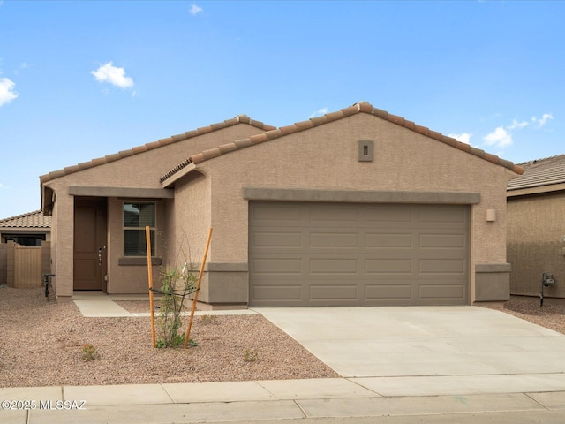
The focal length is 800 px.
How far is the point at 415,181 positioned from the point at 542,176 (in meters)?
6.94

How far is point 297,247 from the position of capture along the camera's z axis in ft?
54.4

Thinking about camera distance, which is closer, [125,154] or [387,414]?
[387,414]

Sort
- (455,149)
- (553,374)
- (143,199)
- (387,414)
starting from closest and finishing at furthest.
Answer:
(387,414), (553,374), (455,149), (143,199)

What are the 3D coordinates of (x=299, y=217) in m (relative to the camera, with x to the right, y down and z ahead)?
(0.36, 0.12, 16.64)

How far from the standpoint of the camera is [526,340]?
14.0 metres

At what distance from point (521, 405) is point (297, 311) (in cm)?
690

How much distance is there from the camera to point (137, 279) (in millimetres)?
21047

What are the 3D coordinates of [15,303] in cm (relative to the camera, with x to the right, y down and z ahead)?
(-724, 248, 2164)

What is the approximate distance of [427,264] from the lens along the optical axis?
17.3 m

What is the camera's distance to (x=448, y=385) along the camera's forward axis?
34.4 feet

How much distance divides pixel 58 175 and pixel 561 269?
13.1m

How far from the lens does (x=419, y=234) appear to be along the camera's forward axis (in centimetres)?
1725

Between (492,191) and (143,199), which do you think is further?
(143,199)

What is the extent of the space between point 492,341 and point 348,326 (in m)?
2.51

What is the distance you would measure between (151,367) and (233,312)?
14.8 ft

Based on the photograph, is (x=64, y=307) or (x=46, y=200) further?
(x=46, y=200)

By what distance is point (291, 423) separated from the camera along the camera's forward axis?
820 cm

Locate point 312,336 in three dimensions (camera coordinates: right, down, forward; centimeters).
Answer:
(51, 208, 1338)

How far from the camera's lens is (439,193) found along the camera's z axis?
17.1 meters

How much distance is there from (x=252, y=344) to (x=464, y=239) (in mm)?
6843

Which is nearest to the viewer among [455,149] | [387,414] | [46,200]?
[387,414]

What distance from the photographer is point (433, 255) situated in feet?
56.7
